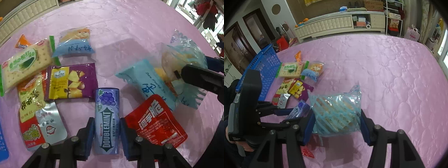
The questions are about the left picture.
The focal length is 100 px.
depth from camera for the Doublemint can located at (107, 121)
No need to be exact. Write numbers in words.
one hundred five millimetres
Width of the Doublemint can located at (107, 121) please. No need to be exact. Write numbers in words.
twenty-eight millimetres
